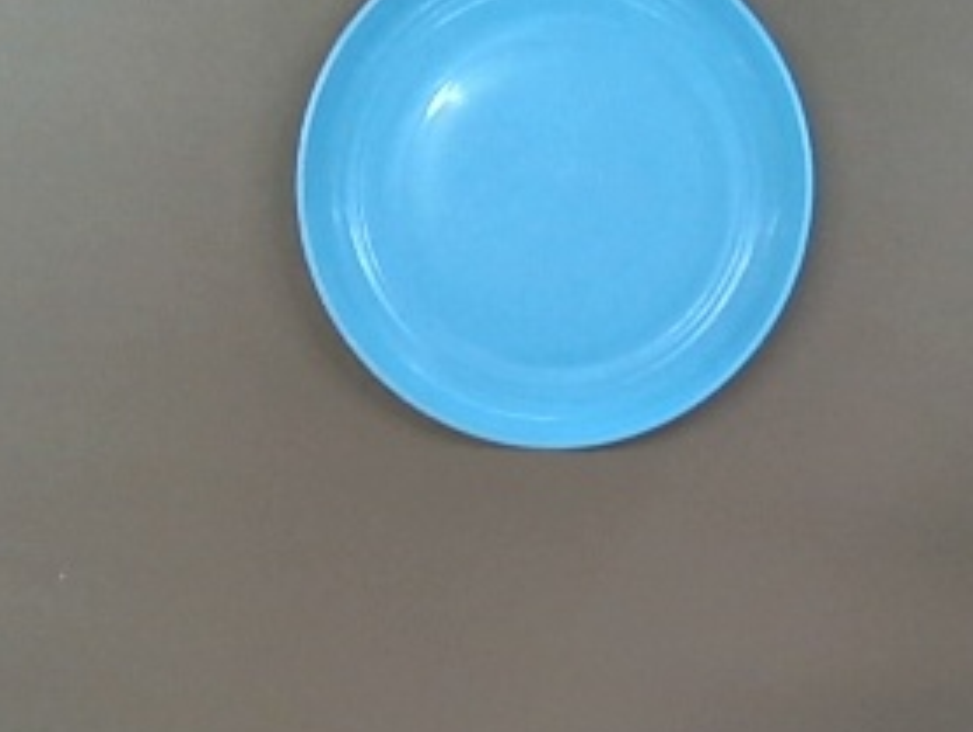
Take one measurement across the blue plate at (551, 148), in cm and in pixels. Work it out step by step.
Real size ~ 19.9 cm
Edge pixels: (299, 183), (810, 183)
Size in pixels = 810 - 299 = 511 px
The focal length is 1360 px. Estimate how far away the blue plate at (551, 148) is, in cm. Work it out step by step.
Depth = focal length * real size / size in pixels = 1360 * 19.9 / 511 = 53.0 cm
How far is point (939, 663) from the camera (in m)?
0.583
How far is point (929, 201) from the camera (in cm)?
54.1
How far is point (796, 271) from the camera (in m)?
0.531
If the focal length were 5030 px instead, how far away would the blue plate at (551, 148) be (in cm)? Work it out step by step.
Depth = focal length * real size / size in pixels = 5030 * 19.9 / 511 = 195.9 cm
